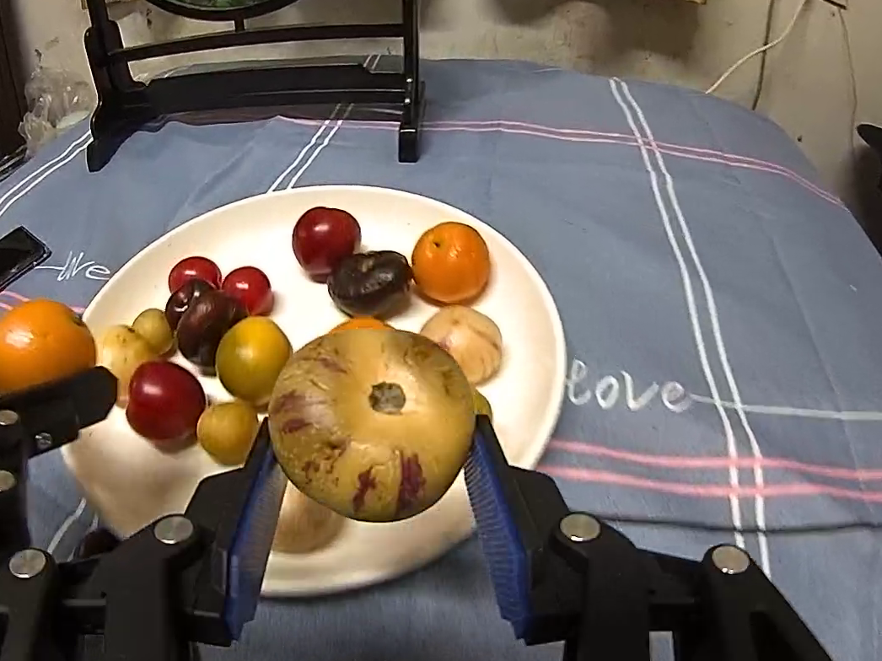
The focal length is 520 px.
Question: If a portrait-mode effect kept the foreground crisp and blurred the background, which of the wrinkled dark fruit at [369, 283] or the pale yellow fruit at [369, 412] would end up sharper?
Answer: The pale yellow fruit.

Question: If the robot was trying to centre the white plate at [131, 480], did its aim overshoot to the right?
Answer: Yes.

